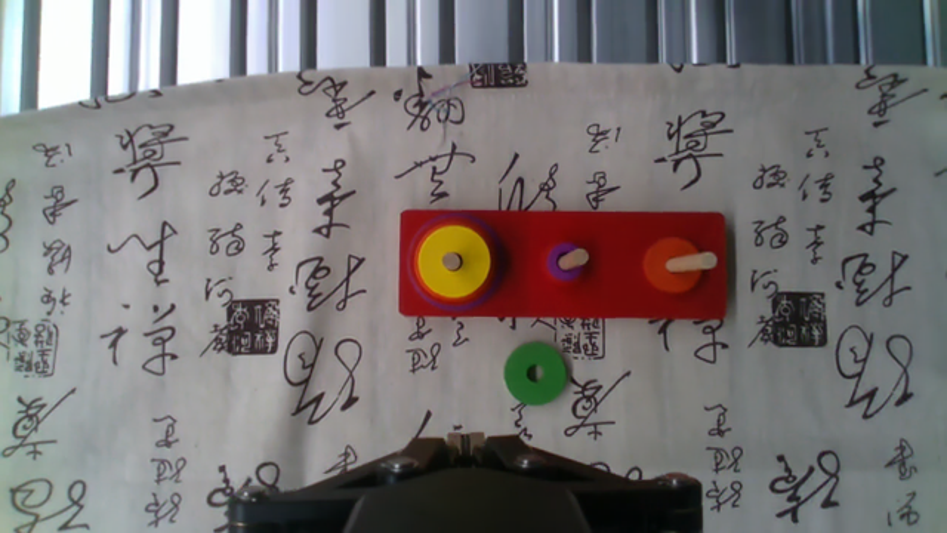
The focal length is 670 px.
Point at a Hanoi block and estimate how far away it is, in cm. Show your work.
Position in the image: (478, 267)
Edges: (563, 316), (564, 212)
Size in pixels = √((564 - 563)² + (316 - 212)²) = 104 px
Actual size ≈ 5.7 cm
Depth = focal length × actual size / size in pixels = 670 × 5.7 / 104 = 36.7 cm
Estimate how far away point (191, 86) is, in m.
0.351
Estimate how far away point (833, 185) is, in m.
0.383
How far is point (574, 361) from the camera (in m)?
0.376
